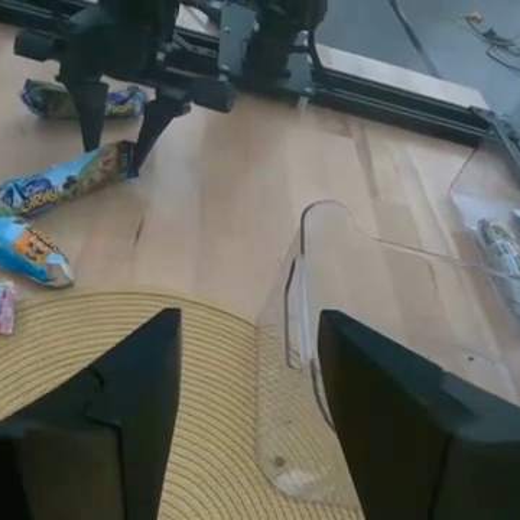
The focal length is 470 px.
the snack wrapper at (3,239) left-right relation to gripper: left
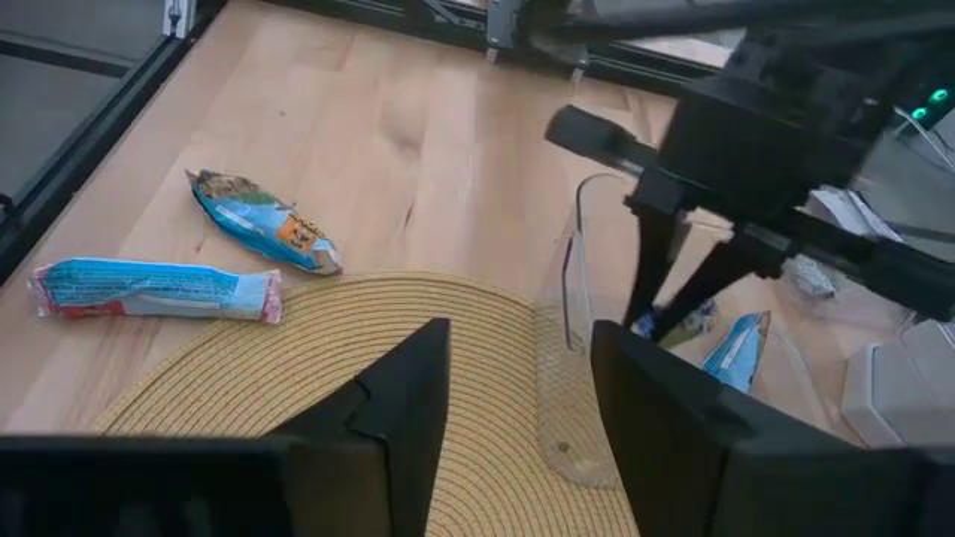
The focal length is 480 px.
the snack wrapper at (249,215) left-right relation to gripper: left
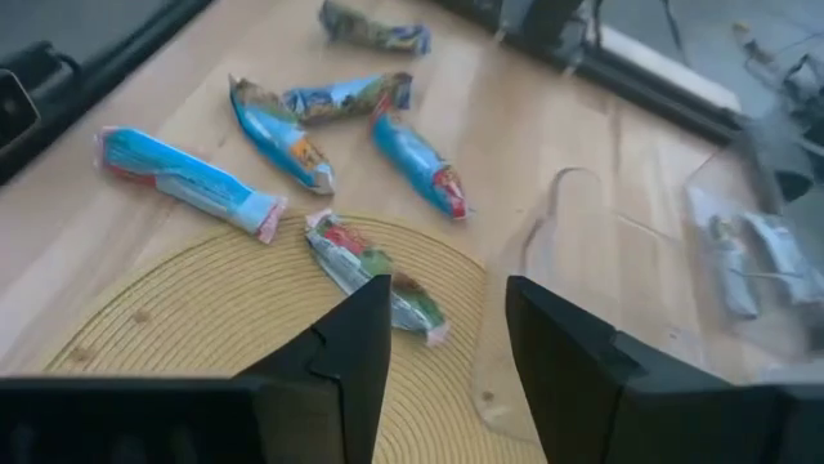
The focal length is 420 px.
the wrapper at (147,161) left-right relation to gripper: left
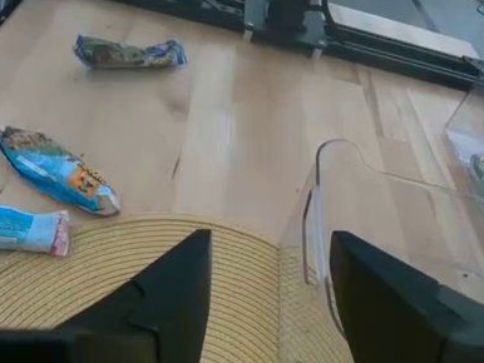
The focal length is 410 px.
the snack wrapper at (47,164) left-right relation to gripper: left
